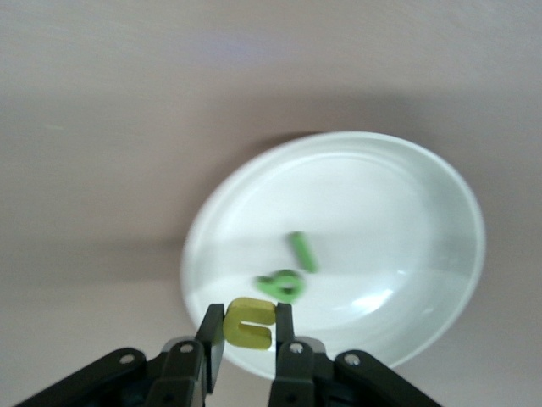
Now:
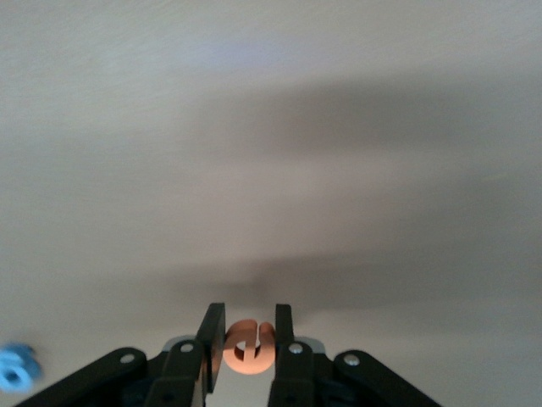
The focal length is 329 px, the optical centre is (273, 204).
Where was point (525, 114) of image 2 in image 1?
[70, 76]
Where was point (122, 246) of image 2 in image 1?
out of view
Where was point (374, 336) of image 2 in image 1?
[8, 267]
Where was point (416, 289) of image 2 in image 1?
[30, 225]
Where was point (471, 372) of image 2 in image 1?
[107, 302]
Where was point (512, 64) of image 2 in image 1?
[42, 30]
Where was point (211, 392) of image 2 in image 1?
on the gripper
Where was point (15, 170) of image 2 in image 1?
out of view
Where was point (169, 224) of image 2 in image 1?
out of view
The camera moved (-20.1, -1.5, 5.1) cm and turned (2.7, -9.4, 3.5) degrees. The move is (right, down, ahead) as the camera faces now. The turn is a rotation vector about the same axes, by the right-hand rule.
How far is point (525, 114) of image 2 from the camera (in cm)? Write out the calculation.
Same point in image 1: (70, 76)
Lens distortion: small
Without the rotation = (70, 76) rotated by (-2.7, 9.4, -3.5) degrees = (135, 113)
Disparity in x = 135 − 525 = -390 px
Pixels from centre = 135 − 273 = -138 px
Depth = (focal length × move right − pixels from centre × move ahead) ÷ disparity = (329 × (-20.1) − (-138) × 5.1) ÷ (-390) = (-6612.9 − (-703.8)) ÷ (-390) = -5909.1 ÷ (-390) = 15.2 cm
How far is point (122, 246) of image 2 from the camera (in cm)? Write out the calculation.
Same point in image 1: out of view, so can't triangulate
Depth by eye ≈ 18.3 cm
